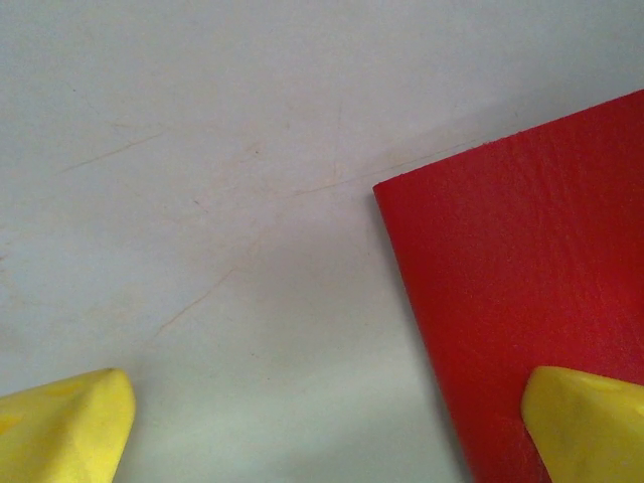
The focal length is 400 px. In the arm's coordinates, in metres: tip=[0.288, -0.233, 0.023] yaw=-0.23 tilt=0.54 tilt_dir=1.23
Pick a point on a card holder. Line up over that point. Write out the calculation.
Card holder: at (513, 272)
Where the gripper would land: (326, 378)
Gap right in the picture ≈ 0.045 m
Gap up in the picture ≈ 0.027 m
Picture right, in the arm's axes = (cos(yaw), sin(yaw)) = (cos(-0.23), sin(-0.23)) = (0.974, -0.228)
Picture up, in the arm's axes = (-sin(yaw), cos(yaw)) = (0.228, 0.974)
Move = gap right × picture right + gap up × picture up = 0.045 × (0.974, -0.228) + 0.027 × (0.228, 0.974) = (0.050, 0.016) m
Goal = tip + move = (0.288, -0.233) + (0.050, 0.016) = (0.338, -0.217) m
Distance to move = √(0.050² + 0.016²) = 0.052 m
Already lined up (within 0.02 m)? 0.052 ≥ 0.02, so no
